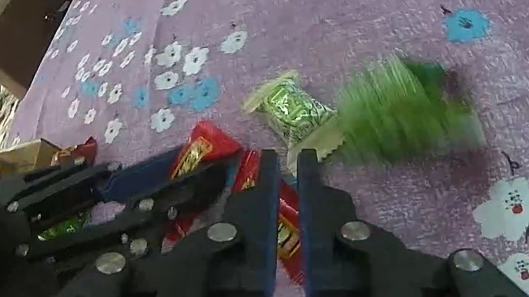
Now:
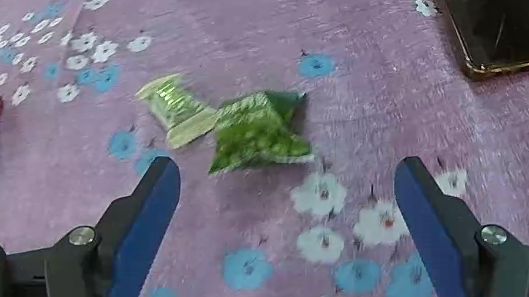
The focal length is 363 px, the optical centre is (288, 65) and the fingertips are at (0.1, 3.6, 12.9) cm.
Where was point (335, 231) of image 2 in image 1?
out of view
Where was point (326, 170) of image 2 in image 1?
[515, 172]
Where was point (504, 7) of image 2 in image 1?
out of view
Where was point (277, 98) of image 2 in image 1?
[431, 78]
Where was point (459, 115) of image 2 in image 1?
out of view
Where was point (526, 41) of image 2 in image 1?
out of view
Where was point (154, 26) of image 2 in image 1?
[247, 17]
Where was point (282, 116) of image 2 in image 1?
[445, 107]
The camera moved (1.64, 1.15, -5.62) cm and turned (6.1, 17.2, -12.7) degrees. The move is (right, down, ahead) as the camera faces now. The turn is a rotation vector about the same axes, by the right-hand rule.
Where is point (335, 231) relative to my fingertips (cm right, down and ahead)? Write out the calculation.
In image 1: out of view, so can't triangulate
Depth by eye ~ 15.6 cm
Right of the camera ~ 2.2 cm
Down from the camera ~ 7.8 cm
Offset = (right, down, depth) - fingertips = (2.2, 7.8, 15.6) - (0.1, 3.6, 12.9) = (2.1, 4.2, 2.7) cm
If I closed now, would that point be between the fingertips? no
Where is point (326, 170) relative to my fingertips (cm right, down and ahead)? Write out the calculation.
In image 1: (515, 172)
Lens distortion: too large to triangulate
Depth by eye ~ 17.8 cm
Right of the camera ~ 1.9 cm
Down from the camera ~ 5.3 cm
Offset = (right, down, depth) - fingertips = (1.9, 5.3, 17.8) - (0.1, 3.6, 12.9) = (1.8, 1.7, 4.9) cm
If I closed now, would that point be between the fingertips? no
